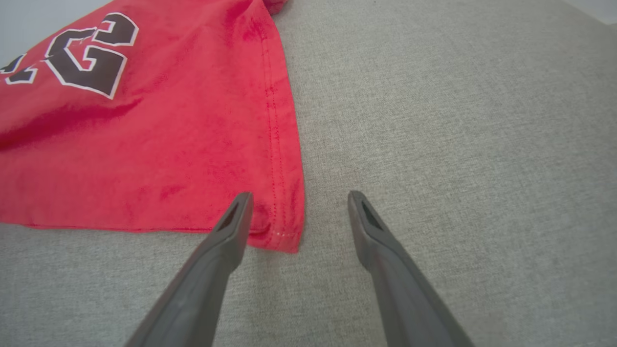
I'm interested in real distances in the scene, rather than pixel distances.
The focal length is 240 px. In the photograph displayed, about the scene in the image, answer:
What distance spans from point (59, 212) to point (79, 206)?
1.3 centimetres

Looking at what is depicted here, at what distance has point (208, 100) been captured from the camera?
6.26 inches

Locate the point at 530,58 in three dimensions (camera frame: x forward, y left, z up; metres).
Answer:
(0.150, -0.141, 0.073)

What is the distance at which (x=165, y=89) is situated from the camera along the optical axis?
0.17 m

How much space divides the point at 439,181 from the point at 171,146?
15.7 centimetres

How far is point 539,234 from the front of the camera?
0.11 meters

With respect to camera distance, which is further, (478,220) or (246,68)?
(246,68)

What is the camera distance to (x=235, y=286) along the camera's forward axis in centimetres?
11.3

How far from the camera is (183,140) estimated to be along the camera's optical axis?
15.1cm

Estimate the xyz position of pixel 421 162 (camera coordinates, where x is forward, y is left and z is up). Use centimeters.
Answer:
(12.8, -6.1, 0.6)

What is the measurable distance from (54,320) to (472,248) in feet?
0.72

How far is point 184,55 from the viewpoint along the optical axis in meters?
0.18

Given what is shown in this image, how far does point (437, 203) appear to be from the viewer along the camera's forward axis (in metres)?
0.12

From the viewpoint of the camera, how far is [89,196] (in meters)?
0.14

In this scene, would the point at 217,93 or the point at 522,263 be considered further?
the point at 217,93

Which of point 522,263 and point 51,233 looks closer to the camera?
point 522,263

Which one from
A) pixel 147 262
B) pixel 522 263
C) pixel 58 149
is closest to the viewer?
pixel 522 263

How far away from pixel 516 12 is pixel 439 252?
0.20 meters

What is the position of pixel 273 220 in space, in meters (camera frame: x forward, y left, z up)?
(0.120, 0.018, -0.024)

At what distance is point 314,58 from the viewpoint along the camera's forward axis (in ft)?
0.59

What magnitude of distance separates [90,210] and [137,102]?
3.18 inches

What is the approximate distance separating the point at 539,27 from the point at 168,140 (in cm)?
26.7

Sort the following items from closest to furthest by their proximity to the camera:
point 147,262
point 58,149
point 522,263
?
point 522,263 → point 147,262 → point 58,149
